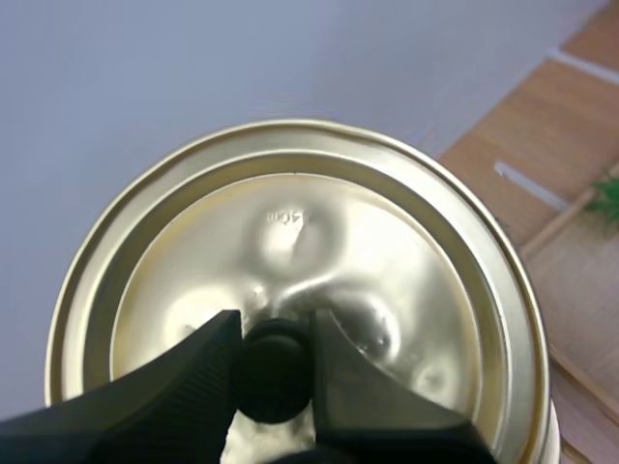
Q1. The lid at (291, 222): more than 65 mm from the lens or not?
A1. Yep.

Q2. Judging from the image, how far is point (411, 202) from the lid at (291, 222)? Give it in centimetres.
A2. My estimate is 4.8 cm.

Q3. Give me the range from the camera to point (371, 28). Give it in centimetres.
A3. Maybe 27.3 cm.

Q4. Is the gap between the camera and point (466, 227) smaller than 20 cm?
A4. Yep.

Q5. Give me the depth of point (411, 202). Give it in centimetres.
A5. I'd estimate 14.7 cm.

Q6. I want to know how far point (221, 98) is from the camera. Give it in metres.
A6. Maybe 0.236 m.

